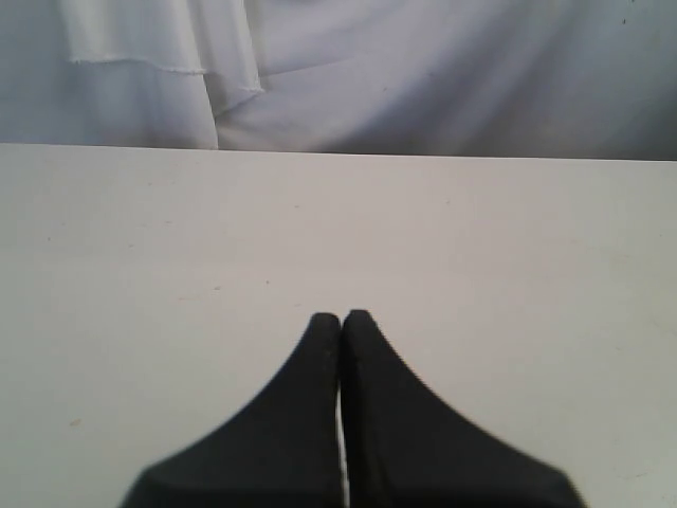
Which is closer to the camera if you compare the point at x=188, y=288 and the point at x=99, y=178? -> The point at x=188, y=288 is nearer the lens.
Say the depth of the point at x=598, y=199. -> Close to 55.9 centimeters.
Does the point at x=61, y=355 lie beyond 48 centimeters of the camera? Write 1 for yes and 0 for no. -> 0
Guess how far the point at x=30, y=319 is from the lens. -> About 40.5 centimeters from the camera.
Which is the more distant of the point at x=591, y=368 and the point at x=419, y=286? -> The point at x=419, y=286 is deeper.
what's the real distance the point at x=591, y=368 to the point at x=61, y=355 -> Just about 36.9 centimeters.
